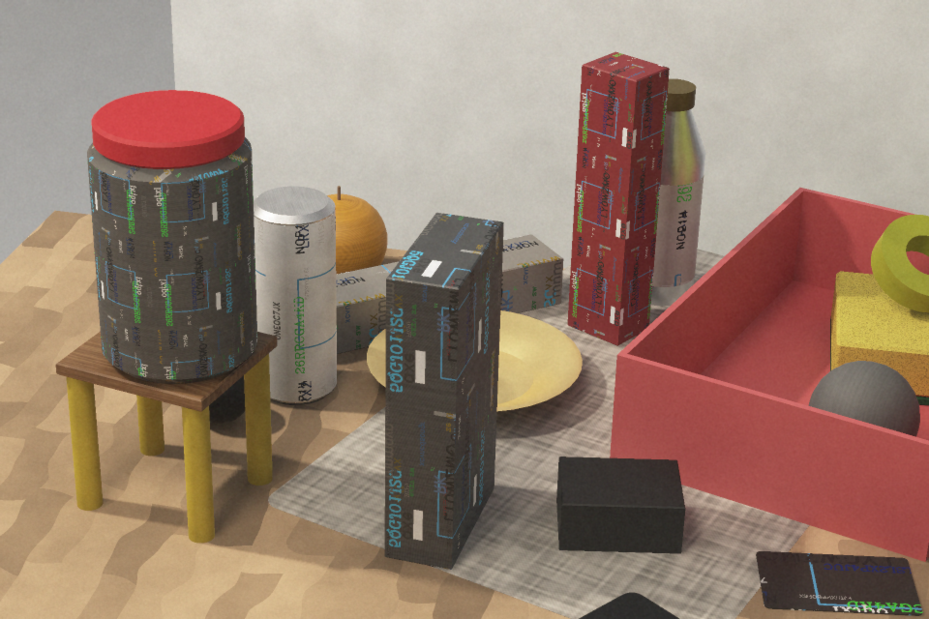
How distant is point [159, 425] from the card at pixel [837, 583] (m)? Format: JSON
Answer:
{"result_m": 0.41}
Is point [159, 425] nearer to the camera than the jar at pixel [173, 235], or the other way round? Format: JSON
Answer:
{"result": "jar at pixel [173, 235]"}
farther from camera: the box at pixel [619, 505] or point [792, 5]? Format: JSON
Answer:
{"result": "point [792, 5]"}
Distance of the box at pixel [619, 505] relative to the jar at pixel [173, 235] (m)? Format: JSON
Answer:
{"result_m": 0.29}
Is it the card at pixel [837, 583] or point [380, 128] that's farther from the camera? Format: JSON
Answer:
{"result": "point [380, 128]"}
Is point [626, 295] more in the foreground than point [785, 5]? Format: JSON
Answer:
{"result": true}
Report the depth value at point [402, 237]. Give it in m. Format: JSON
Answer:
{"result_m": 1.75}
